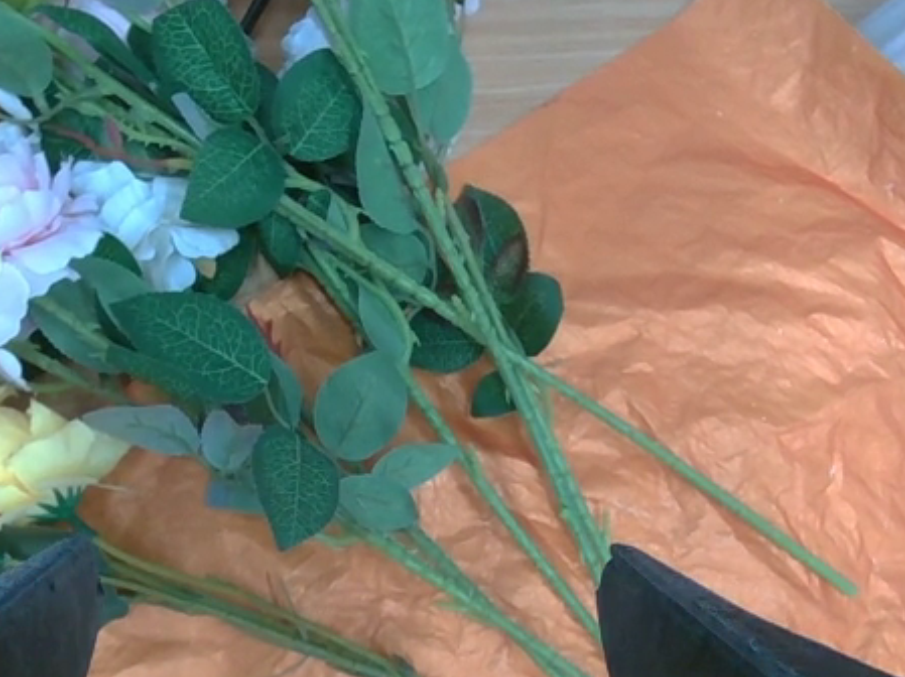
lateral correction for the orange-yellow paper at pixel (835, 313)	20 cm to the right
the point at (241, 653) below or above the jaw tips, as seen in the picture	below
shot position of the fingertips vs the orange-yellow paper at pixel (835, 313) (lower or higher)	lower
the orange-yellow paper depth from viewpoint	37 cm
